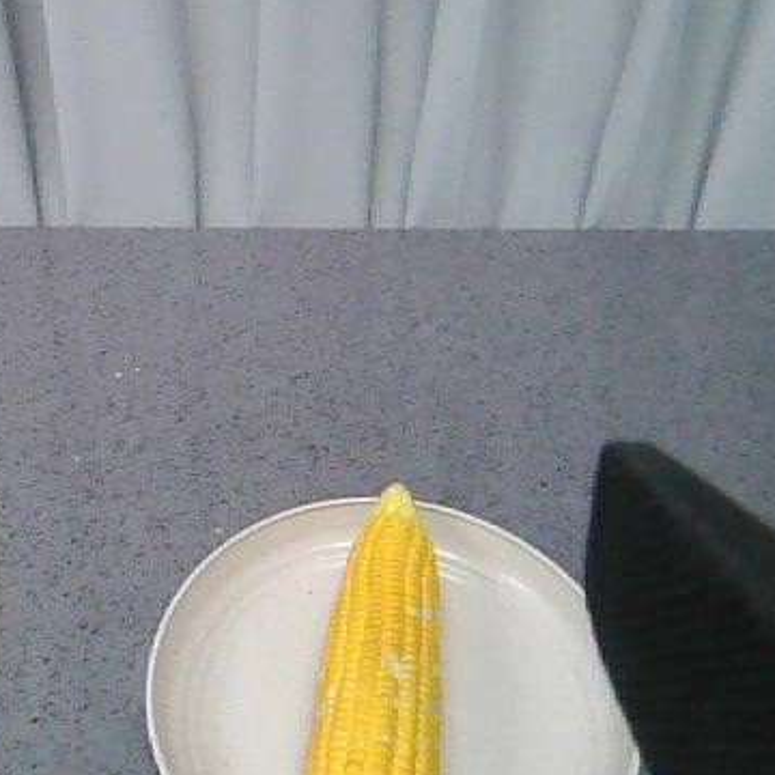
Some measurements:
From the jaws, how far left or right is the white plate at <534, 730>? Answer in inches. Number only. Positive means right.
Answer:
4.0
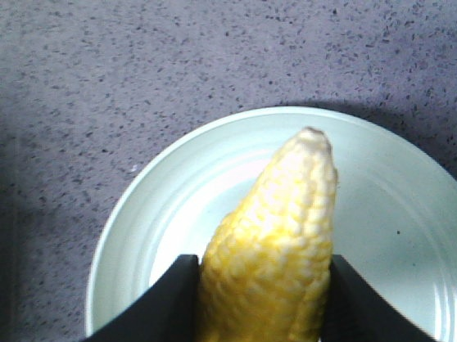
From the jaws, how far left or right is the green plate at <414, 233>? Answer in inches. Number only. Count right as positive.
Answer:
2.6
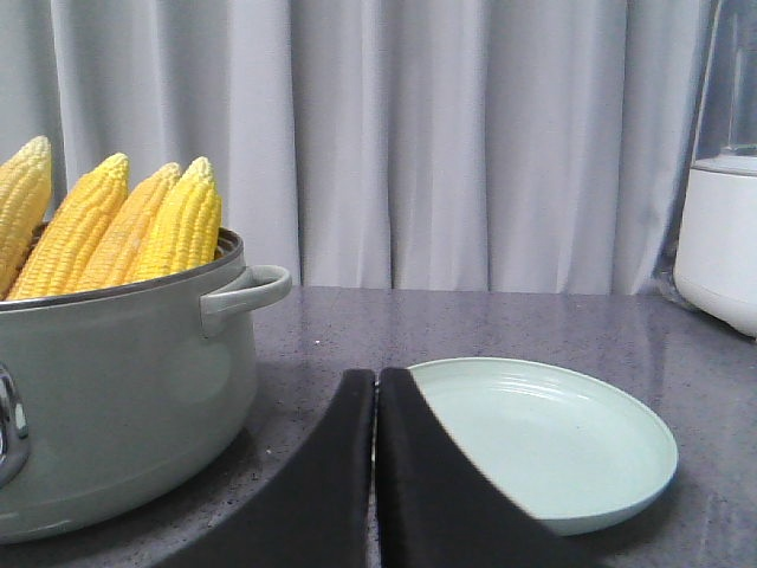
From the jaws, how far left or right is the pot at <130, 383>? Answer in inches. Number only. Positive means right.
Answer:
-4.8
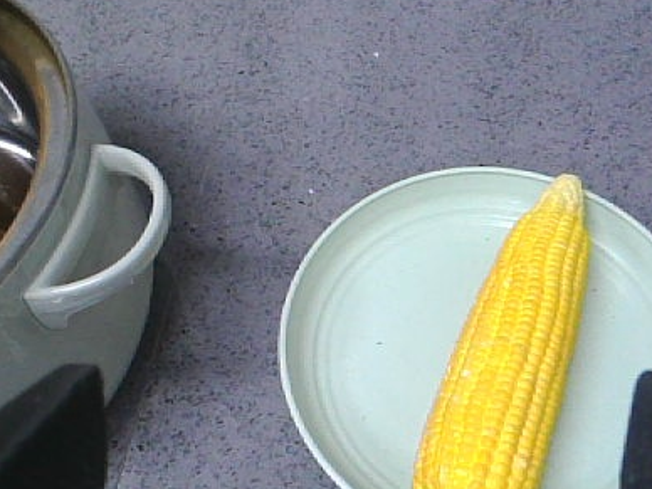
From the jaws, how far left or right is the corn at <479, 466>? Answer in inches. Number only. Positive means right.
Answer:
1.6
